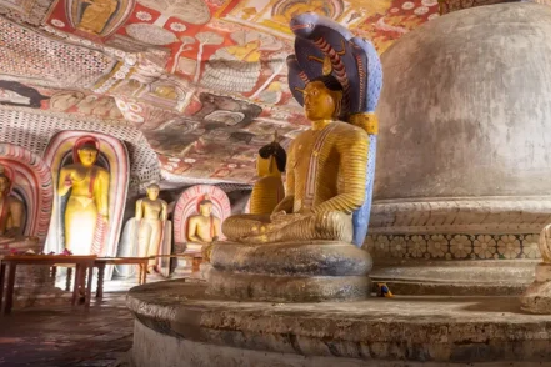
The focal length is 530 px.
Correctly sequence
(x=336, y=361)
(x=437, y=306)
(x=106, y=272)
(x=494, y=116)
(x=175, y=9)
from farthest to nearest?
(x=106, y=272)
(x=175, y=9)
(x=494, y=116)
(x=437, y=306)
(x=336, y=361)

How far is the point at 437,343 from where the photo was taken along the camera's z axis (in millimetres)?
1539

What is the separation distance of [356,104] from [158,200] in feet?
32.7

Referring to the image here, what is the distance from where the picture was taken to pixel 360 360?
170cm

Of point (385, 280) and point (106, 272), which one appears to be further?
point (106, 272)

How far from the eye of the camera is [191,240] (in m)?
13.4

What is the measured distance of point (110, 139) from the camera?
429 inches

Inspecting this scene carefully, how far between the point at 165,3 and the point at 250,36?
1447 mm

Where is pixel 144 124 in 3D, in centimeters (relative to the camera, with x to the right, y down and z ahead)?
(-234, -117, 1116)

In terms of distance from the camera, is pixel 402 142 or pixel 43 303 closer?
pixel 402 142

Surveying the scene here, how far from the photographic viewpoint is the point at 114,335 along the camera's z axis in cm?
509

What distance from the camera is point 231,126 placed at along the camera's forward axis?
11.5 metres

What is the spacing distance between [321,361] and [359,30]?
8.09 metres

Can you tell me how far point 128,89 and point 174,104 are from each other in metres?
0.83

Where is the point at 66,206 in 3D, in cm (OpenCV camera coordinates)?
(-347, 37, 1074)

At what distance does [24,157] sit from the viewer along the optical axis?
10200 millimetres

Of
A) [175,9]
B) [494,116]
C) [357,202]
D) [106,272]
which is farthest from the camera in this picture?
[106,272]

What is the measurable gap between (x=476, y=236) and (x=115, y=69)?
815cm

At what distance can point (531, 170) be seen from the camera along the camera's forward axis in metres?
3.00

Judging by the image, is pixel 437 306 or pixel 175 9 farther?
pixel 175 9

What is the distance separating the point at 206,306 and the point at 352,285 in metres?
0.63

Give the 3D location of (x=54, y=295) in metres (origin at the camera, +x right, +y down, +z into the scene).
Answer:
(-3.04, 1.60, 9.05)

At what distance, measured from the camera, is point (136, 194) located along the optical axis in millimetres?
12306
